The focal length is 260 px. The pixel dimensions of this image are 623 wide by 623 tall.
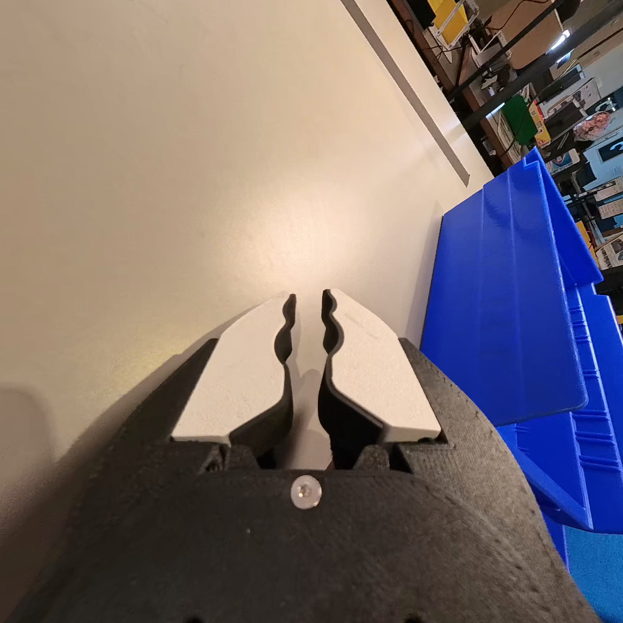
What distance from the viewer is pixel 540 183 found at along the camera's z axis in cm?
23.1

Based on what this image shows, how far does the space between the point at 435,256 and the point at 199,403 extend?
0.993 ft

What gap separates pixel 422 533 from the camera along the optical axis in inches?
1.76

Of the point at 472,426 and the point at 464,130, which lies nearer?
the point at 472,426

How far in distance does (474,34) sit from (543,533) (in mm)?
2343

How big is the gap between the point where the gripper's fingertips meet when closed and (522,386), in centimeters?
13.0

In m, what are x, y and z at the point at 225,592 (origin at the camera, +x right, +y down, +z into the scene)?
(-0.013, 0.042, 0.039)

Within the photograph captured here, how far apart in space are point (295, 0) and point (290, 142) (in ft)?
0.61

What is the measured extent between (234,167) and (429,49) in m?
1.58

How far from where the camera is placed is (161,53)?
0.505 feet

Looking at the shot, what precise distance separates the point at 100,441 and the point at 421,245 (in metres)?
0.30

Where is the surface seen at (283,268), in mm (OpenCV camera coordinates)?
(-18, -28, 168)

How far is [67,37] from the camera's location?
0.12 meters

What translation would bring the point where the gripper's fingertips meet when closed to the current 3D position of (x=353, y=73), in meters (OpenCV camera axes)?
(0.048, -0.259, 0.150)

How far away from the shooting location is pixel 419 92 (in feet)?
1.36

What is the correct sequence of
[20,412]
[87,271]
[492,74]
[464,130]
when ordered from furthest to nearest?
[492,74] → [464,130] → [87,271] → [20,412]

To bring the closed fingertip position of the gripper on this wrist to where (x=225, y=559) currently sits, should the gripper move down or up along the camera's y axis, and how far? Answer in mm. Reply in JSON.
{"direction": "down", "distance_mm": 48}

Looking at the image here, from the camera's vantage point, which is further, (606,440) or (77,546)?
(606,440)

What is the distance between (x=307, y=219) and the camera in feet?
0.63

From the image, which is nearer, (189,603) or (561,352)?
(189,603)

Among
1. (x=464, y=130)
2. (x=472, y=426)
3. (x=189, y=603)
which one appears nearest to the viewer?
(x=189, y=603)

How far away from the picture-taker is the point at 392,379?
0.08 m

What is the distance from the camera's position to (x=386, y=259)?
0.788ft

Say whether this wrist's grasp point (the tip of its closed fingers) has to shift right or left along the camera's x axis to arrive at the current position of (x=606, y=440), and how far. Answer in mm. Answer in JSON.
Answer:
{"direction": "right", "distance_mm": 281}

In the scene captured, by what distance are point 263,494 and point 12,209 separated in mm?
136

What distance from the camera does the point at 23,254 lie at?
9.7cm

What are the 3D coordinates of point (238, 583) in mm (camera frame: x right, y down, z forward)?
(-11, 41, 40)
